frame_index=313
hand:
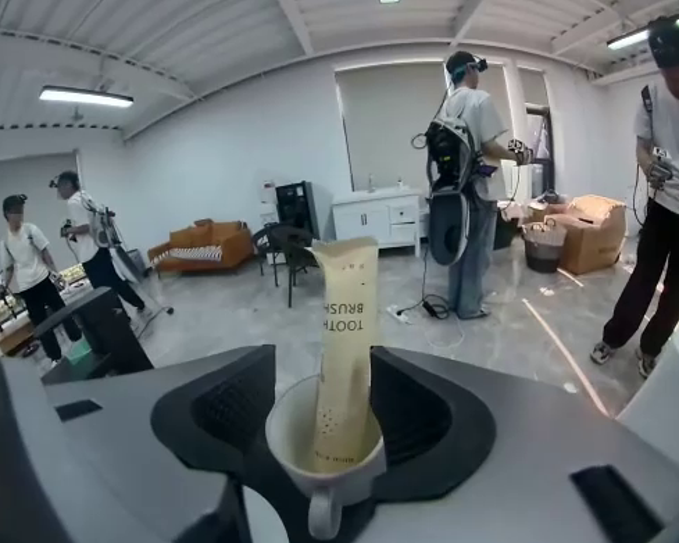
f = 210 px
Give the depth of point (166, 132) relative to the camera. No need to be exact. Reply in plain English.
The camera is 2.3 meters from point (166, 132).

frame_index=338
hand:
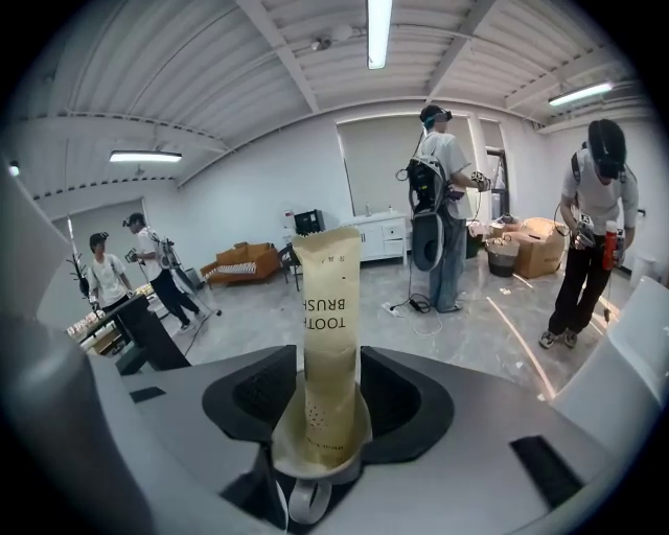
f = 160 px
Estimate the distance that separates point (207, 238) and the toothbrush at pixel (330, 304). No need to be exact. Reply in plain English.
Straight line: 4.3 meters.

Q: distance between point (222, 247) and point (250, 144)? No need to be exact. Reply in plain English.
2.3 meters

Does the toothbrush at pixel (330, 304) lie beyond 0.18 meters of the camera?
No.

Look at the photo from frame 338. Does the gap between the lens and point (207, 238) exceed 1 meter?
Yes.

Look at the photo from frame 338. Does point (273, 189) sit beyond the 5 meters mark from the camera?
No.

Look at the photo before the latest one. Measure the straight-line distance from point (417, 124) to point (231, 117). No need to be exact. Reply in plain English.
My estimate is 2.6 meters.

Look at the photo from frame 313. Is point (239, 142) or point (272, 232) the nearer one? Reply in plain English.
It looks like point (272, 232) is nearer.

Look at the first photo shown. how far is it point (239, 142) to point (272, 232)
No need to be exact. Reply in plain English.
Close to 1.9 meters.

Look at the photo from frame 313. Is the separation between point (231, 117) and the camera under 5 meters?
Yes.

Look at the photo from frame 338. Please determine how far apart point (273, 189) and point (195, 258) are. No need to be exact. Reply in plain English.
The distance is about 2.9 meters.

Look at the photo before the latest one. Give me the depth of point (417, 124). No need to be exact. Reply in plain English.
Looks like 2.3 meters.

